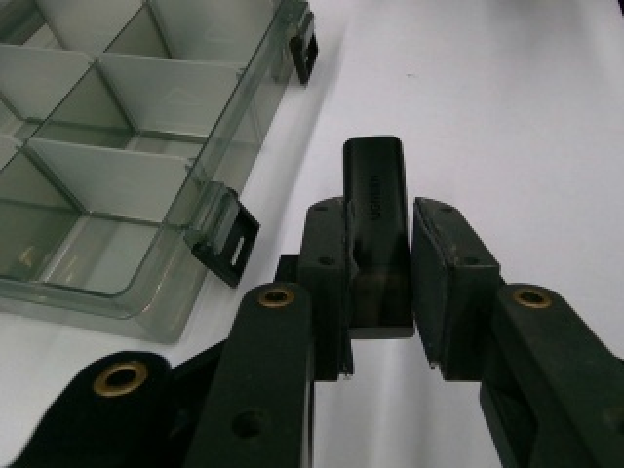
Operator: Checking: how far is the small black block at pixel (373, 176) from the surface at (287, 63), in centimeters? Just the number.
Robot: 13.2
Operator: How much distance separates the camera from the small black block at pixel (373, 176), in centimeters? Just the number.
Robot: 11.0
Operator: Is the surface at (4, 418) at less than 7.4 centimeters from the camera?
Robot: No
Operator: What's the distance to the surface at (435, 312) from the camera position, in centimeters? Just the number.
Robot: 8.1
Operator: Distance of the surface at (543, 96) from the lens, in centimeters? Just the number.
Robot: 20.5
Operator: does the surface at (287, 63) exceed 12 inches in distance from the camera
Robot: No
